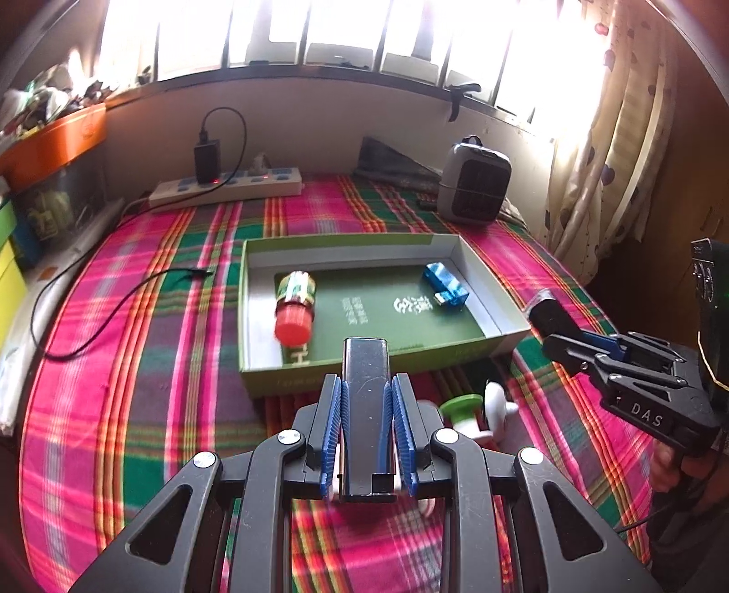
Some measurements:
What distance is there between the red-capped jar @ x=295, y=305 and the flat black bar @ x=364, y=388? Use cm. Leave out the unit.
10.5

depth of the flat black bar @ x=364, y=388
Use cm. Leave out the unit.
11.7

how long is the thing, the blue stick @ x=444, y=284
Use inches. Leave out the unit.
2.2

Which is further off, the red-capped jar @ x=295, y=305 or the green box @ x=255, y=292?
green box

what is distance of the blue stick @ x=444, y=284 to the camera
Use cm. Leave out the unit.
27.3

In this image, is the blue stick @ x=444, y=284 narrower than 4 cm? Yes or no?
yes

